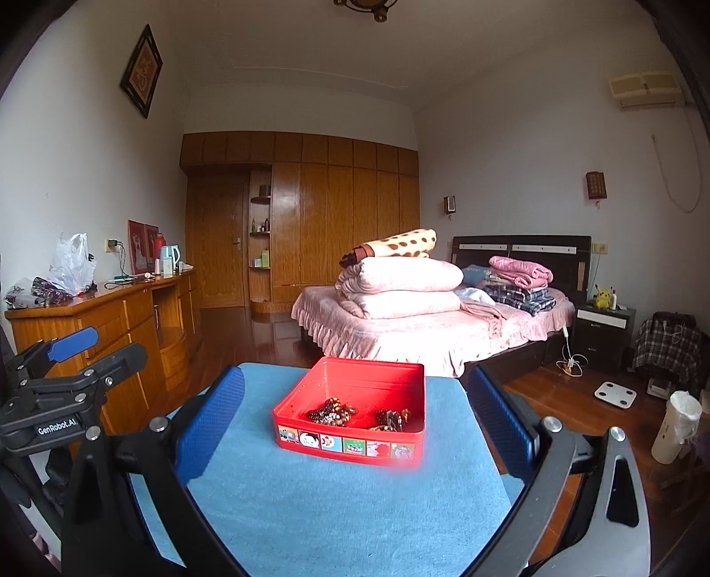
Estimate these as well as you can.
What's the z-distance of the spot at pixel [312, 188] from the camera?
3.50 m
Tell me the distance from the camera to the desk at [337, 501].
0.27 m
the spot at pixel [315, 395] vs the spot at pixel [472, 235], which is further away
The spot at pixel [472, 235]
Distance of the spot at pixel [459, 77] from camera < 1.5 m?
No
